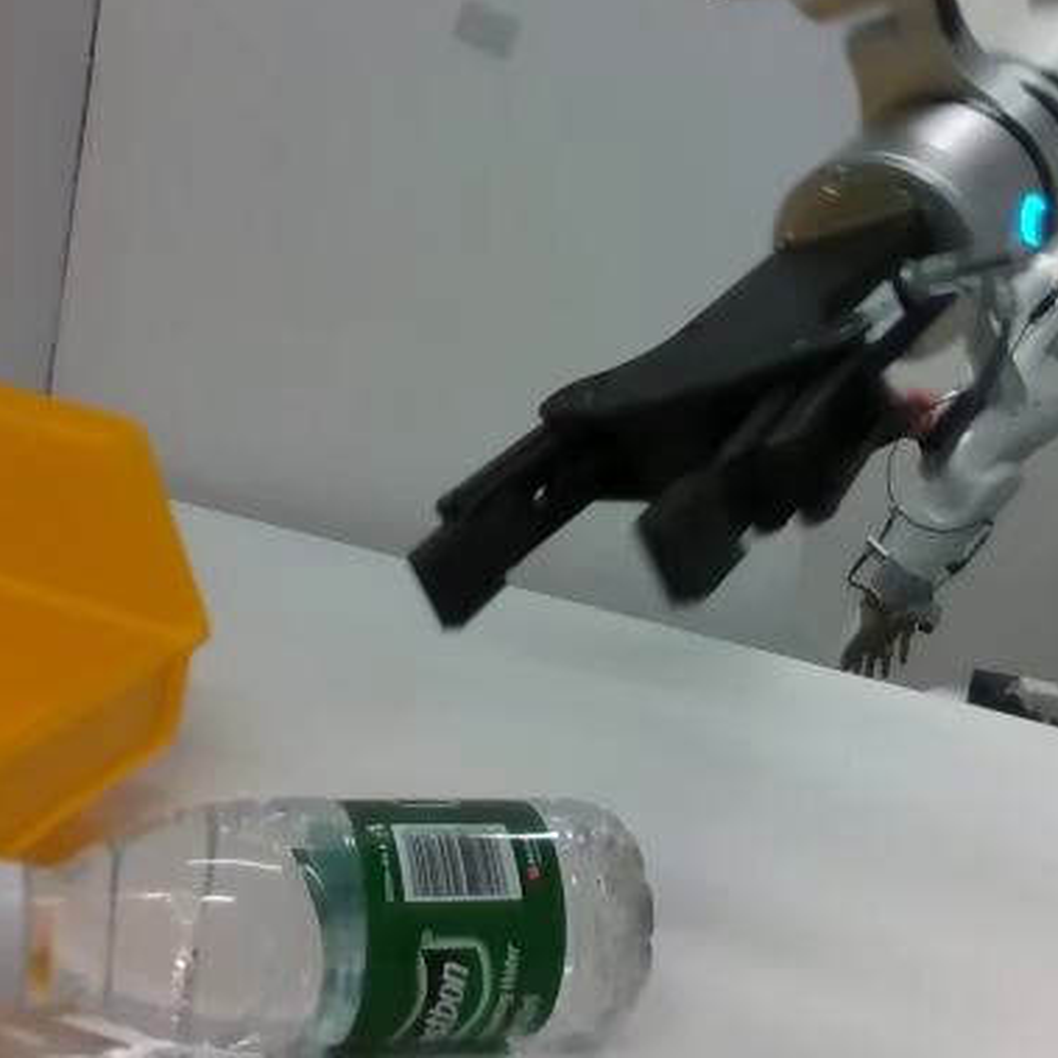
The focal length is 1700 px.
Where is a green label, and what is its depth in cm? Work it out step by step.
Pixel: (456, 875)
Opposite edges: (367, 926), (565, 926)
Span in pixels = 565 - 367 = 198 px
Real span ≈ 5.1 cm
Distance from the camera = focal length * real span / span in pixels = 1700 * 5.1 / 198 = 43.8 cm
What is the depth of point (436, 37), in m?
0.833
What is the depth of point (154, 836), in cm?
42.7
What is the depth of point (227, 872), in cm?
41.8
